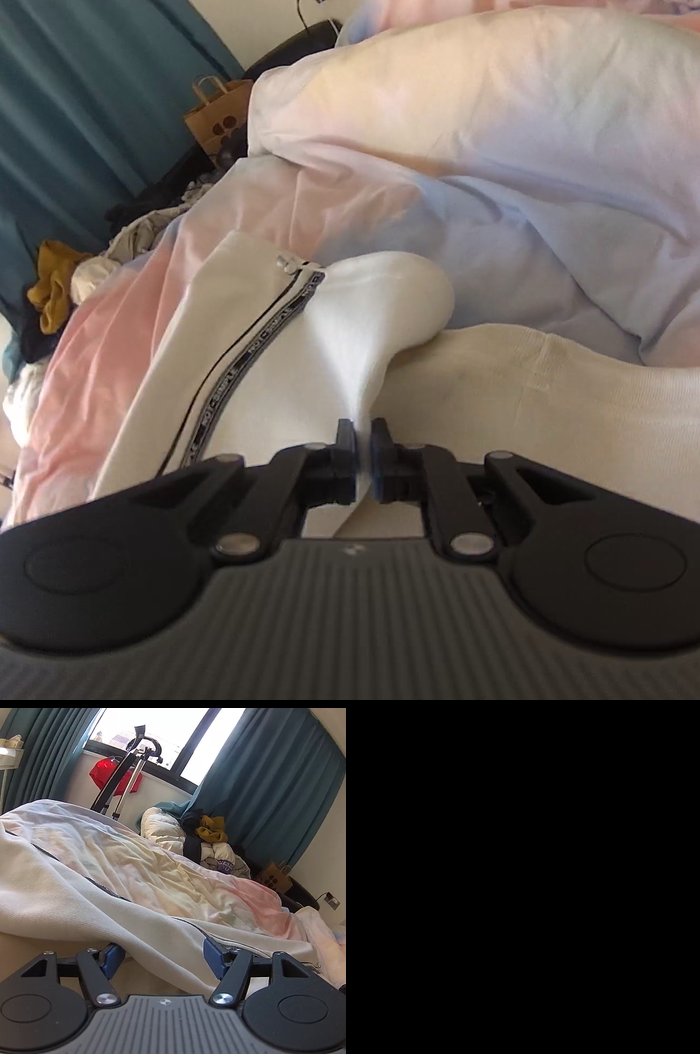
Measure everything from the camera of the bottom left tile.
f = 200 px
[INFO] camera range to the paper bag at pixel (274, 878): 1.7 m
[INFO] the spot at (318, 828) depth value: 1.8 m
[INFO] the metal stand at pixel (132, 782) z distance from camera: 1.2 m
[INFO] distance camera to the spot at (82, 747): 1.2 m
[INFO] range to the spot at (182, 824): 1.3 m
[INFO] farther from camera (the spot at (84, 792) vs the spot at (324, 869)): The spot at (324, 869)
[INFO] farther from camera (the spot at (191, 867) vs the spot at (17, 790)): The spot at (17, 790)
